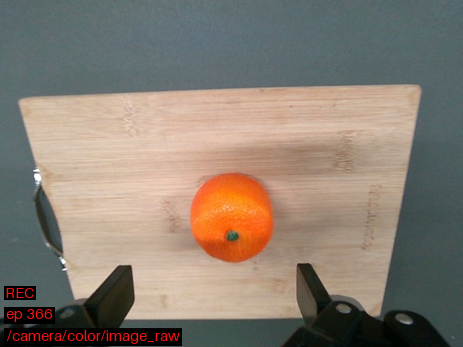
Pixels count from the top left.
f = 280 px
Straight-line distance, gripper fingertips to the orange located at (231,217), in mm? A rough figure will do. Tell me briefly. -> Distance from the claw tips to the orange located at (231,217) is estimated at 52 mm.
